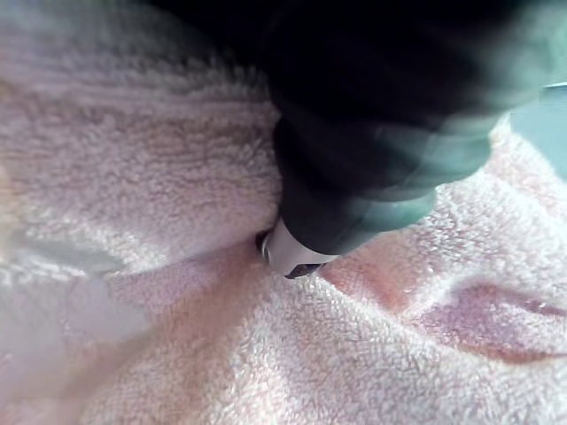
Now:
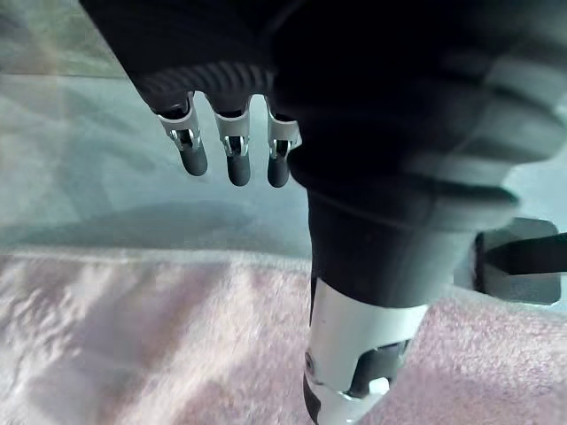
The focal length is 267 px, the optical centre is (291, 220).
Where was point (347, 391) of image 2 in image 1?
on the gripper
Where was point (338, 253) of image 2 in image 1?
on the gripper
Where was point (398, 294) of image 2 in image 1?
on the gripper
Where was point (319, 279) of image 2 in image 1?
on the gripper
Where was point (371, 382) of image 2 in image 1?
on the gripper
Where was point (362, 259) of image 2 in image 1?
on the gripper
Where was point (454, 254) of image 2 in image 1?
on the gripper
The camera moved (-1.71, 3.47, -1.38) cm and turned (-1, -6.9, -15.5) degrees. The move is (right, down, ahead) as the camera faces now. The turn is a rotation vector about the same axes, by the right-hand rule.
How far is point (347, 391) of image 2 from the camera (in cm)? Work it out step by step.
Match in image 1: it moves with the camera, so can't triangulate
Depth ≈ 7.5 cm
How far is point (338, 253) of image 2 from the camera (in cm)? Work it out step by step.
Match in image 1: it moves with the camera, so can't triangulate
Depth ≈ 6.0 cm
